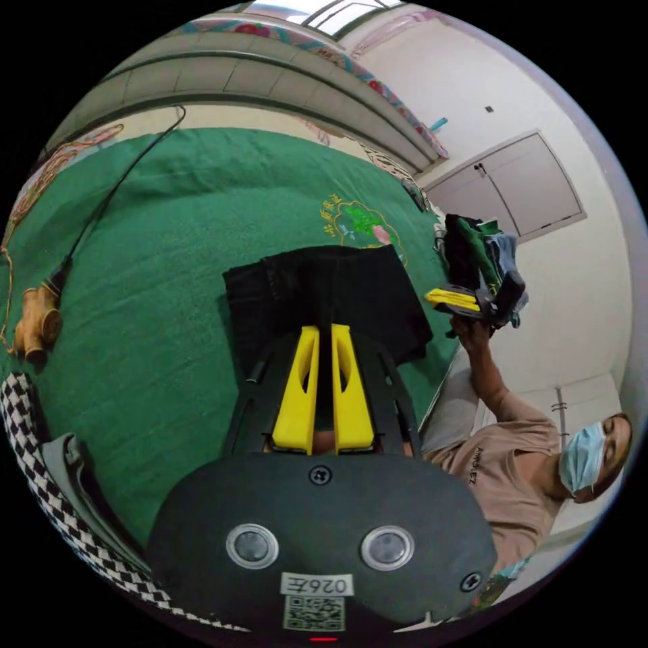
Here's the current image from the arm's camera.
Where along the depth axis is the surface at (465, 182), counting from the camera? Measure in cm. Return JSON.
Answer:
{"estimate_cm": 136.6}
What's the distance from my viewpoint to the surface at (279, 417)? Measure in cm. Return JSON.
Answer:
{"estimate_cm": 6.8}
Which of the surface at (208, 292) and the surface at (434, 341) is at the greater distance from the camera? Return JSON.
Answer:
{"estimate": "surface at (434, 341)"}
